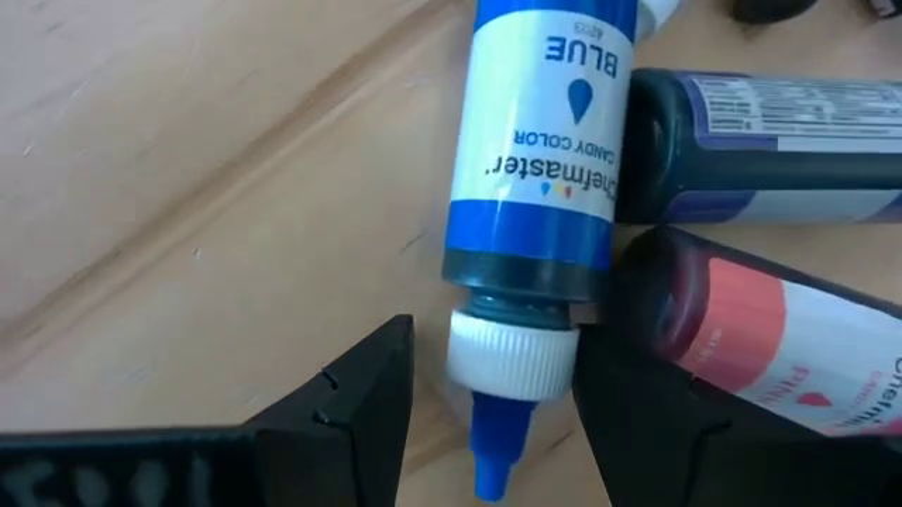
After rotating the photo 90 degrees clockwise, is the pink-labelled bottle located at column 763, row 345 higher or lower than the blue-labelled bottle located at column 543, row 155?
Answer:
lower
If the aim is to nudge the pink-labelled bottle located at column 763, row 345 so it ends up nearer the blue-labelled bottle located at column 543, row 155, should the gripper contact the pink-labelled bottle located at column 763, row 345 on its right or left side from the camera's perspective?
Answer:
right
